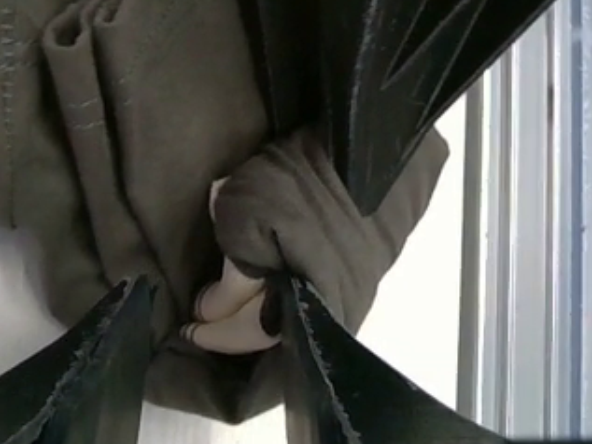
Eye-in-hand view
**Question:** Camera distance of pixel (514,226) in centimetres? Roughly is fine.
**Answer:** I'd estimate 28cm.

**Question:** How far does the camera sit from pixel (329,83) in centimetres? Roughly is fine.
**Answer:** The camera is 15cm from pixel (329,83).

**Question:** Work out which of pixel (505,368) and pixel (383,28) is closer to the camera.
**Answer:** It looks like pixel (383,28) is nearer.

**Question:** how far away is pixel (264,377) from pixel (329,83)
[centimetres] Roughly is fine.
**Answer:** Looks like 6cm.

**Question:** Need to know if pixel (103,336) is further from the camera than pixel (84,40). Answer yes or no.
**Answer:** No

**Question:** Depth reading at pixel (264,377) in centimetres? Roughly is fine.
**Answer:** Roughly 16cm from the viewpoint.

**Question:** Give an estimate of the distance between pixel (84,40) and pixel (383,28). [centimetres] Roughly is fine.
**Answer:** That's roughly 6cm.

